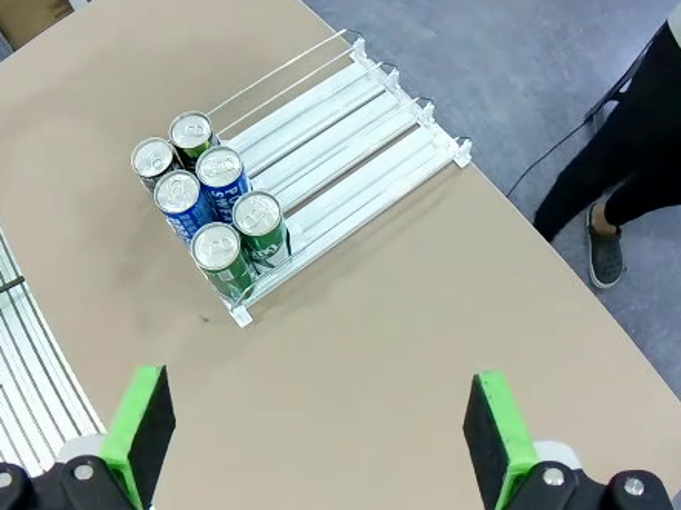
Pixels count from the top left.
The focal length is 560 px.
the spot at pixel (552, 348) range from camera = 66 cm
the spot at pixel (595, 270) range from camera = 160 cm
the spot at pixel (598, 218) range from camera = 158 cm
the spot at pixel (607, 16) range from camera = 197 cm
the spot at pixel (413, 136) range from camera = 75 cm
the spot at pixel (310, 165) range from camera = 74 cm
